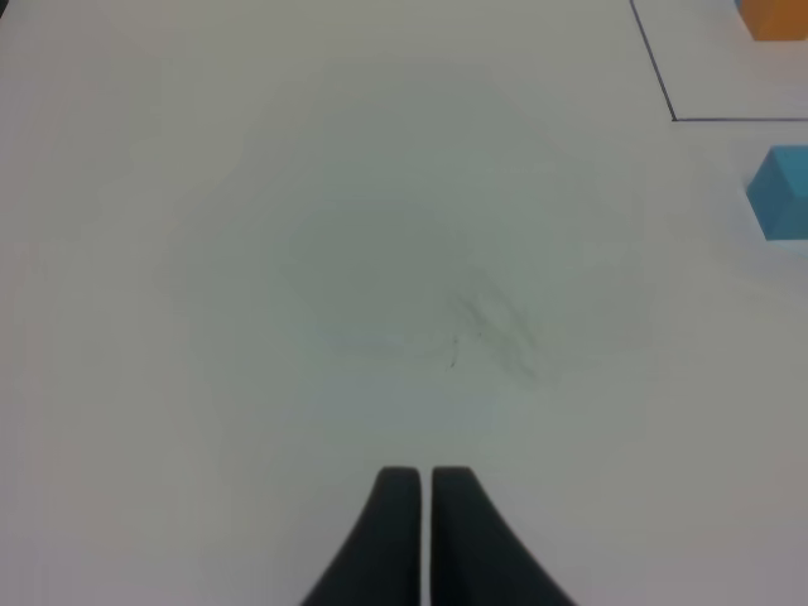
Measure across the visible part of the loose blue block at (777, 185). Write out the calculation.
Physical size ≈ 5.5 cm
Endpoints: (777, 145), (777, 240)
Size in pixels = 240 - 145 = 95 px
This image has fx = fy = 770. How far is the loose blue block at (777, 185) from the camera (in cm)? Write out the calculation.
Depth = focal length · physical size / size in pixels = 770 · 5.5 / 95 = 44.6 cm
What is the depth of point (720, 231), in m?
0.46
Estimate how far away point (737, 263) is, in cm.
44.9
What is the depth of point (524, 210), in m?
0.47
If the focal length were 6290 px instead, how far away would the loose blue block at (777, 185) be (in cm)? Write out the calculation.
Depth = focal length · physical size / size in pixels = 6290 · 5.5 / 95 = 364.2 cm
